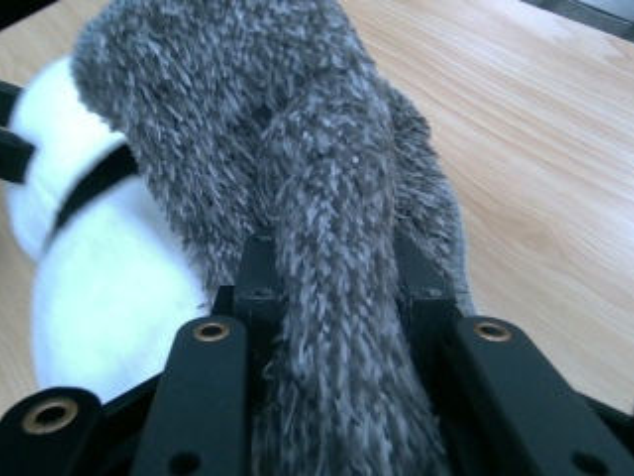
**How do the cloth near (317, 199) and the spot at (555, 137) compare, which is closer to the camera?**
The cloth near (317, 199), it seems.

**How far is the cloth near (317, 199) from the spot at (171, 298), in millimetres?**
That's roughly 43 millimeters.

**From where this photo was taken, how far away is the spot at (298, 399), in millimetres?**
I'd estimate 68 millimeters.

